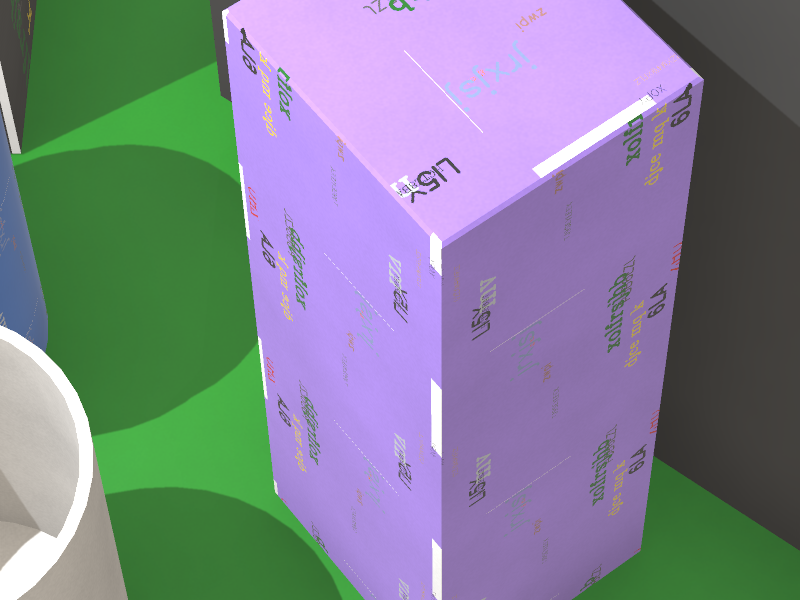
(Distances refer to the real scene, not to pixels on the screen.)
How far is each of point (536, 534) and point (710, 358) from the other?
62 mm

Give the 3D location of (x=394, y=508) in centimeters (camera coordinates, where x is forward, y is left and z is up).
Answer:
(63.1, 0.1, -4.8)

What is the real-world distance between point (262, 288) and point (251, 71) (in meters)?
0.09

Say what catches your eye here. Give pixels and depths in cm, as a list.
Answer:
- box (462, 279): 52.7 cm

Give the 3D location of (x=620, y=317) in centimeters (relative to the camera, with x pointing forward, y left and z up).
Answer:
(58.9, -4.8, -0.4)

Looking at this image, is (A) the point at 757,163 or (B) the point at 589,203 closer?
(B) the point at 589,203

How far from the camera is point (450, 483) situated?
0.59m

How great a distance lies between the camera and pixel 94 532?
0.61 m

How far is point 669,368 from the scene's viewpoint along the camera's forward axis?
2.234 feet

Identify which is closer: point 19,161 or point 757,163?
point 757,163

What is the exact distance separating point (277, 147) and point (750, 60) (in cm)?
10.0

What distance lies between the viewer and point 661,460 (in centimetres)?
72.0

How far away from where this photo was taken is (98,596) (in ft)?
2.06

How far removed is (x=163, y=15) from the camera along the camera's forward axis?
802mm

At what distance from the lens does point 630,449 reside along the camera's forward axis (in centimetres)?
64.9

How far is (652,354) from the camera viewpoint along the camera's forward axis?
61.6cm

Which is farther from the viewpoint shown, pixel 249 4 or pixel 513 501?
pixel 513 501

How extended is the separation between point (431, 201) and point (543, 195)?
0.89 inches
